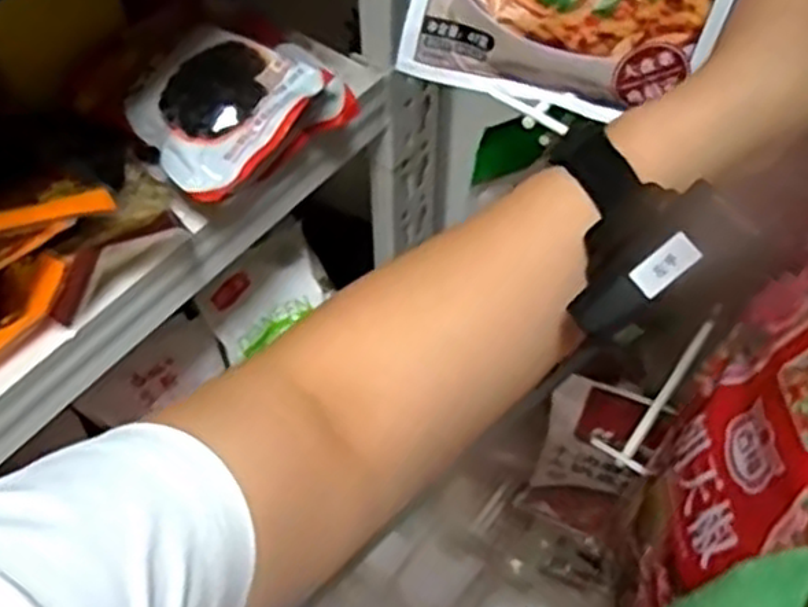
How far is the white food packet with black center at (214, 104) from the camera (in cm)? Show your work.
Endpoints: (289, 49), (168, 182)
True span ≈ 13.6 cm
Apparent span = √((289 - 168)² + (182 - 49)²) = 180 px
Focal length ≈ 870 px
Depth = focal length · true span / apparent span = 870 · 13.6 / 180 = 65.7 cm
